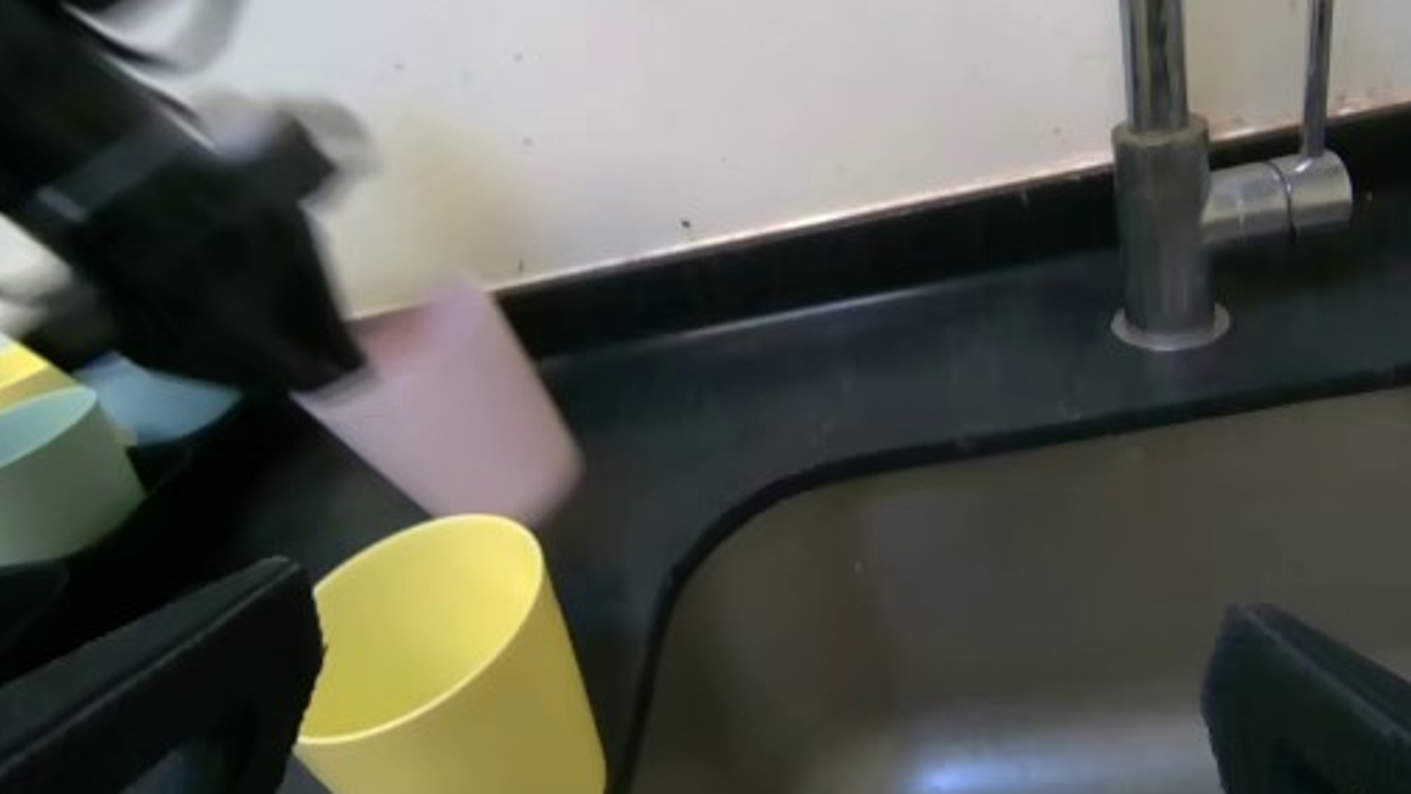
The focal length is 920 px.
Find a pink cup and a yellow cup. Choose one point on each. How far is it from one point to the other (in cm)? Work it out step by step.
Pink cup: pixel (444, 413), depth: about 32.7 cm
Yellow cup: pixel (450, 711), depth: about 20.4 cm
Gap in the image plane: about 6.8 cm
Depth gap = 32.7 - 20.4 = 12.3 cm
Distance = sqrt(gap in the image plane^2 + depth gap^2) = sqrt(6.8^2 + 12.3^2) = 14.1 cm
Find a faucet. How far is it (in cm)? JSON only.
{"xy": [1193, 211], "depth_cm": 36.6}
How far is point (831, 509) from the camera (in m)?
0.374
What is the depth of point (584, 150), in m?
0.481
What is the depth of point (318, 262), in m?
0.319
